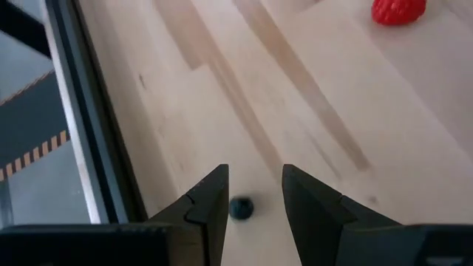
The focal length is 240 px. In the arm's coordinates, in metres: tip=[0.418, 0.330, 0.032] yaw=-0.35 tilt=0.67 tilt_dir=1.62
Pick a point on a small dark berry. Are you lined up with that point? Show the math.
Small dark berry: at (242, 208)
Going straight down, the gripper lands at: (273, 182)
Error right in the picture ~ -0.017 m
Error up in the picture ~ -0.016 m
Picture right, in the arm's axes = (cos(yaw), sin(yaw)) = (cos(-0.35), sin(-0.35)) = (0.939, -0.343)
Picture up, in the arm's axes = (-sin(yaw), cos(yaw)) = (0.343, 0.939)
Move = error right * picture right + error up * picture up = -0.017 * (0.939, -0.343) + (-0.016) * (0.343, 0.939) = (-0.021, -0.009) m
Goal = tip + move = (0.418, 0.330) + (-0.021, -0.009) = (0.397, 0.321) m
Length of the move = sqrt((-0.021)**2 + (-0.009)**2) = 0.023 m
Lined up (within 0.02 m)? 0.023 >= 0.02, so no
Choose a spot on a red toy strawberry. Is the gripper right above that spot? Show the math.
Red toy strawberry: at (398, 11)
Going straight down, the gripper lands at: (273, 182)
Error right in the picture ~ 0.079 m
Error up in the picture ~ 0.096 m
Picture right, in the arm's axes = (cos(yaw), sin(yaw)) = (cos(-0.35), sin(-0.35)) = (0.939, -0.343)
Picture up, in the arm's axes = (-sin(yaw), cos(yaw)) = (0.343, 0.939)
Move = error right * picture right + error up * picture up = 0.079 * (0.939, -0.343) + 0.096 * (0.343, 0.939) = (0.107, 0.063) m
Goal = tip + move = (0.418, 0.330) + (0.107, 0.063) = (0.525, 0.393) m
Length of the move = sqrt(0.107**2 + 0.063**2) = 0.124 m
Lined up (within 0.02 m)? 0.124 >= 0.02, so no
